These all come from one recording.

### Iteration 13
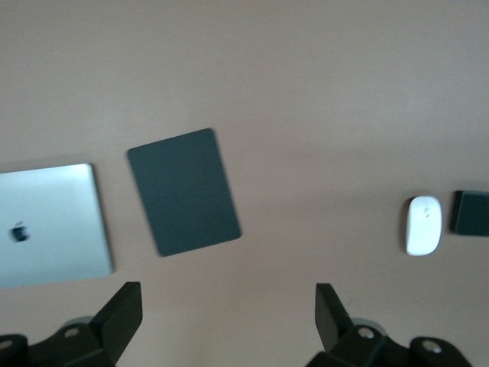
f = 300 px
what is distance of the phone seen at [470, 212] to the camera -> Approximately 551 mm

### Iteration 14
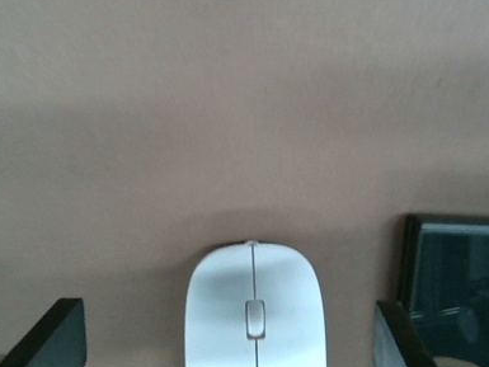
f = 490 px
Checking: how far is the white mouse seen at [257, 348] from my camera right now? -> Approximately 199 mm

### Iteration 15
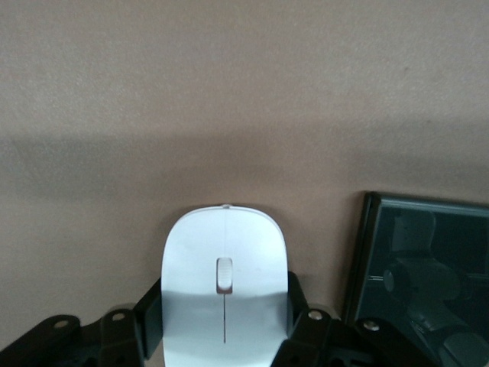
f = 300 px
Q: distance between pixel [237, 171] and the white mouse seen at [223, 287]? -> Approximately 51 mm
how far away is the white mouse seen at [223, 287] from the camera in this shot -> Approximately 125 mm
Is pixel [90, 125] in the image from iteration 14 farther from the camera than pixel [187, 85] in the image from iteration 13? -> No
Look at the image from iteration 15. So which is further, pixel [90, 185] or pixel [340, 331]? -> Pixel [90, 185]
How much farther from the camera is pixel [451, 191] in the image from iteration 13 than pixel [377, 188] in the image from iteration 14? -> 345 mm
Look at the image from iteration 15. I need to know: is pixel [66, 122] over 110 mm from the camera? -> Yes
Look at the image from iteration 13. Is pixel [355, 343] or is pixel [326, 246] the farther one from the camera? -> Pixel [326, 246]
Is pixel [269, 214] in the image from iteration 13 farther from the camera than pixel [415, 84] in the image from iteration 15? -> Yes
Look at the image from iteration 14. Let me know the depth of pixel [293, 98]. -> Approximately 199 mm
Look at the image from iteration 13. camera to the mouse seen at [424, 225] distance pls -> Approximately 537 mm
